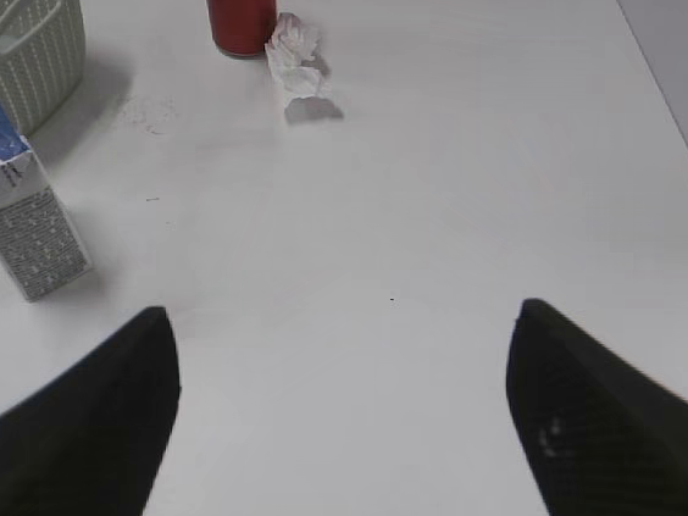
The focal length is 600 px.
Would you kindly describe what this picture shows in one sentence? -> A mostly empty white surface is seen past dark gripper fingers, with a light basket and a patterned box at the left, and a red cylindrical object beside a crumpled white tissue at the top.
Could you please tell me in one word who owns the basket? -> Unknown
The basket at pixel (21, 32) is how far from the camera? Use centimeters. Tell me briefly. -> It's roughly 37.5 cm from the lens.
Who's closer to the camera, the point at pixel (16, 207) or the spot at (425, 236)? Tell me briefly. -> The point at pixel (16, 207) is nearer the lens.
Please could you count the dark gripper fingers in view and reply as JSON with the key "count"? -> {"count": 2}
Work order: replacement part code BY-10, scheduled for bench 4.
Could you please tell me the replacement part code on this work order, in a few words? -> Part code BY-10
